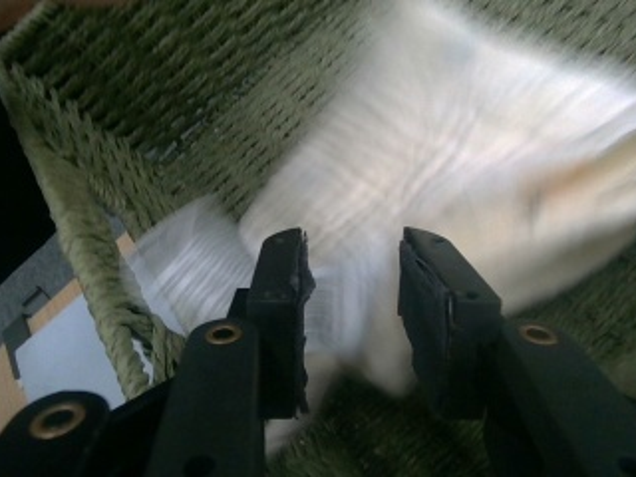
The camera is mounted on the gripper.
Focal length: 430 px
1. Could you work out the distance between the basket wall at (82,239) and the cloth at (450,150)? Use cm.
15.3 cm
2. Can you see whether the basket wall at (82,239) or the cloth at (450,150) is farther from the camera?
the cloth
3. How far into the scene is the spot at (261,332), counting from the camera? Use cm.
7.5 cm
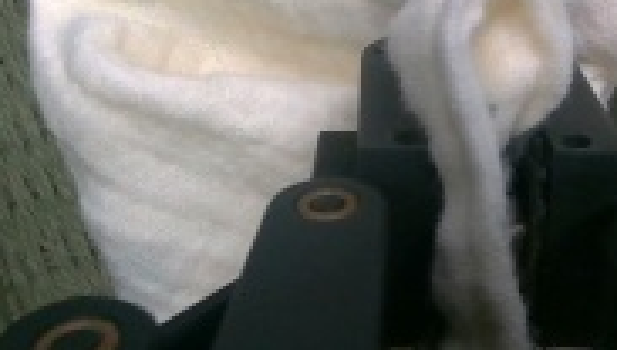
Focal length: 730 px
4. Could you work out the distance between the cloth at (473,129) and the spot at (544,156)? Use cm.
0.9 cm
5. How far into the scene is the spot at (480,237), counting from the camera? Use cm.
8.4 cm
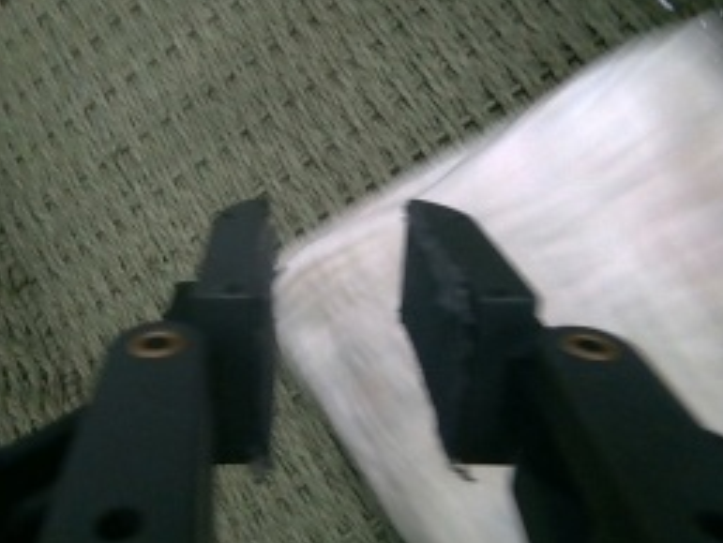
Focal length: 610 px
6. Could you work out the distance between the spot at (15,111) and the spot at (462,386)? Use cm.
25.0 cm
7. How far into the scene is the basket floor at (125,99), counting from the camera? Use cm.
24.7 cm
